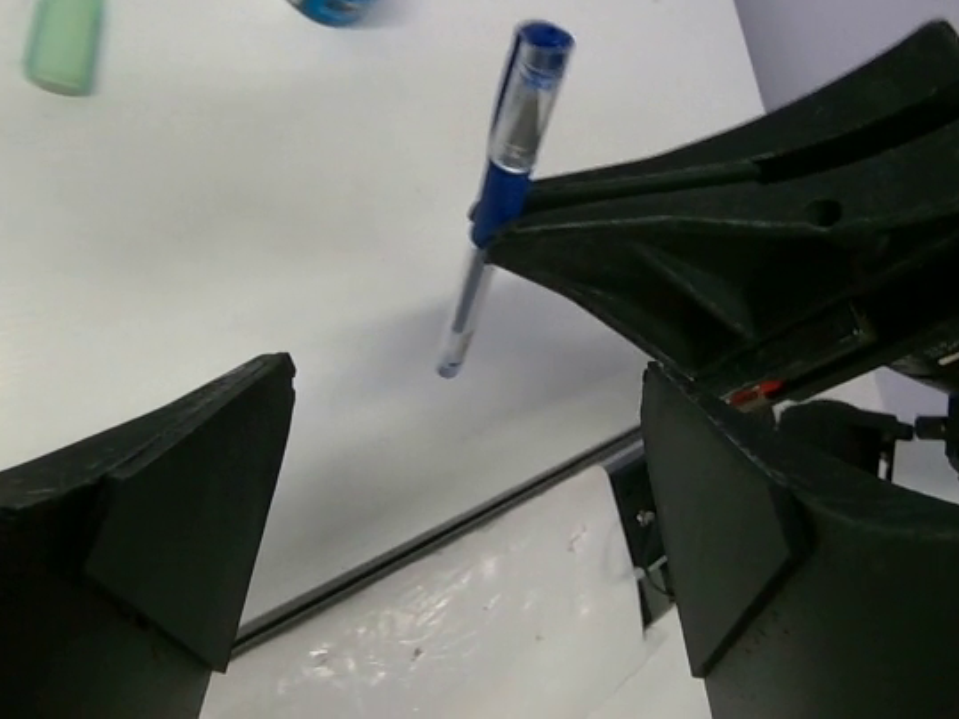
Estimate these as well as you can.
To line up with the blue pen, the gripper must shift right.
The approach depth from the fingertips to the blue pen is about 3.1cm.
